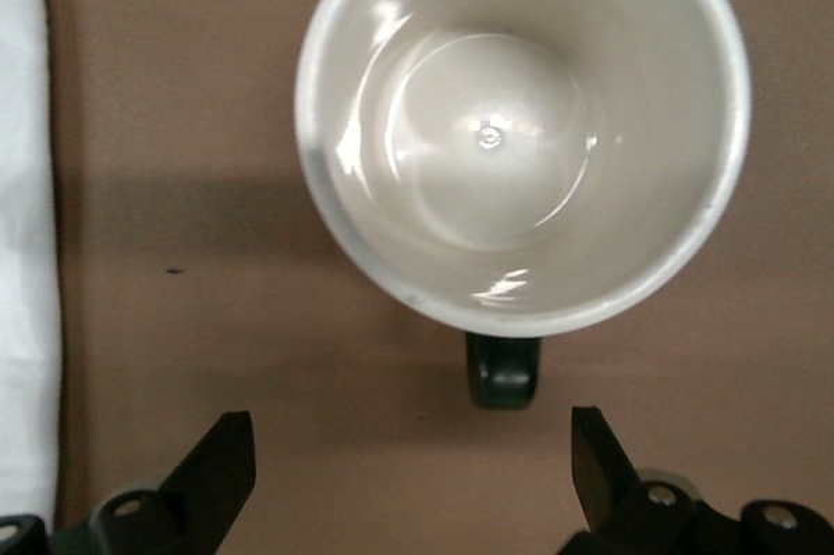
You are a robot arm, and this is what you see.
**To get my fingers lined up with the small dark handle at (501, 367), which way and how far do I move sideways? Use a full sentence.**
The arm's lateral step to align the jaws with the small dark handle at (501, 367) is 0.025 metres right.

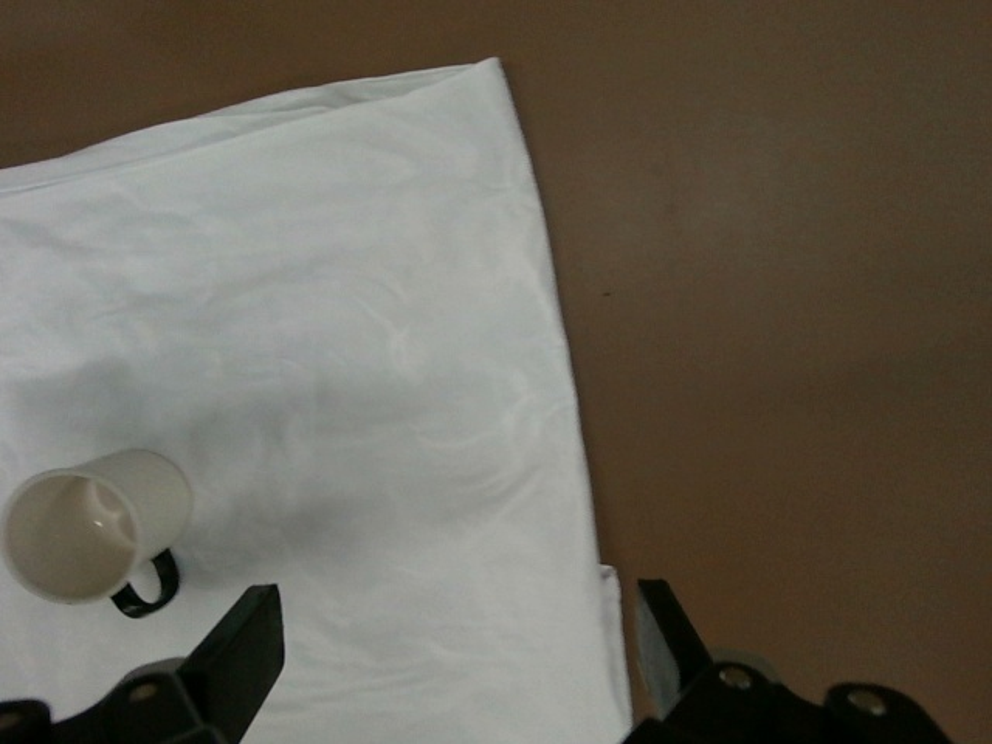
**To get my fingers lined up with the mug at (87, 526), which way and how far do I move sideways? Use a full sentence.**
The arm's lateral step to align the jaws with the mug at (87, 526) is 0.313 metres left.

